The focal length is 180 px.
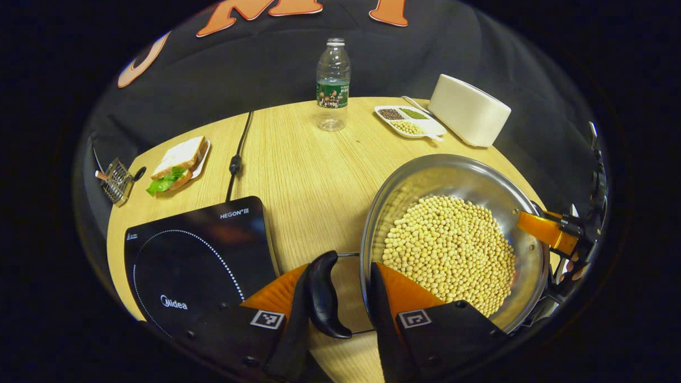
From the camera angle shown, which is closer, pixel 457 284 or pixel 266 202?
pixel 457 284

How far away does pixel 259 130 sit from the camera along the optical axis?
13.88 inches

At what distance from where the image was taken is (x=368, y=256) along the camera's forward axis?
0.12 metres

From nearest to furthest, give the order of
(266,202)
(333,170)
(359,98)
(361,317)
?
(361,317) → (266,202) → (333,170) → (359,98)

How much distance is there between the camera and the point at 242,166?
0.899 ft

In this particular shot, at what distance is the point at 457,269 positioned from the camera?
0.15 m

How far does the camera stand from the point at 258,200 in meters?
0.18

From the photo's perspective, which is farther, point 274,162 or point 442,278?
point 274,162

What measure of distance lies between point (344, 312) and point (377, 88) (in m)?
0.65

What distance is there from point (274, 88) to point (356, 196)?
47.2 cm

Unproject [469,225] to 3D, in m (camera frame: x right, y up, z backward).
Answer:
(0.175, -0.053, -0.191)

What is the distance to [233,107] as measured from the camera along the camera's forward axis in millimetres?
441

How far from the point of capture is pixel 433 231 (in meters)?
0.19

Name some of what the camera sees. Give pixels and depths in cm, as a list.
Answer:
- induction cooktop [195,256]: 12.7 cm

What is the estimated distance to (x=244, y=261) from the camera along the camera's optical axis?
0.13 meters

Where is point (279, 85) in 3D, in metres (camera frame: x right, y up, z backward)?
(-0.188, 0.368, -0.432)

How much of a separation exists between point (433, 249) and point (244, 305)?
18.9 centimetres

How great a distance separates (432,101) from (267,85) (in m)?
0.49
